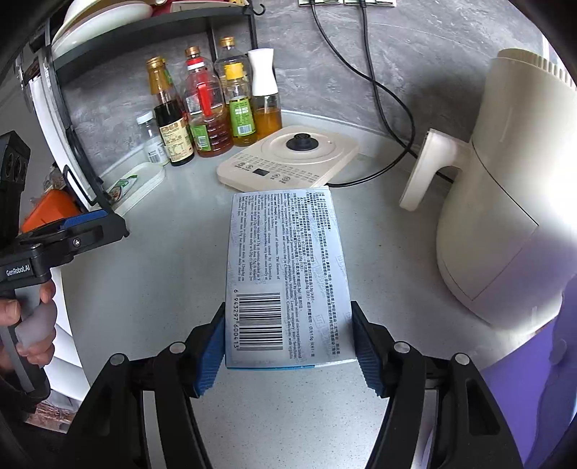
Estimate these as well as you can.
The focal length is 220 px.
is pixel (263, 131) closer than 73 centimeters to the camera

yes

is pixel (421, 187) closer than 47 centimeters to the camera

yes

is pixel (396, 374) closer than 10 centimeters to the camera

yes

is pixel (196, 73) closer than 50 centimeters to the camera

yes

